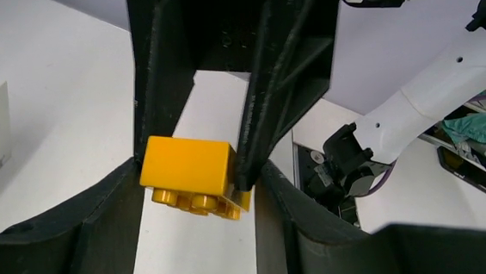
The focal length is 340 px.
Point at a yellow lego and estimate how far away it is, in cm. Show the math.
Position in the image: (188, 172)
Opposite edges: (141, 168), (232, 181)
Apparent span = √((232 - 141)² + (181 - 168)²) = 92 px
Real span ≈ 3.3 cm
Distance from the camera = focal length · real span / apparent span = 340 · 3.3 / 92 = 12.2 cm
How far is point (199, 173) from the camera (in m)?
0.116
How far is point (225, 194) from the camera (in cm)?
11.6
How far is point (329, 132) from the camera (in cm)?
72.1
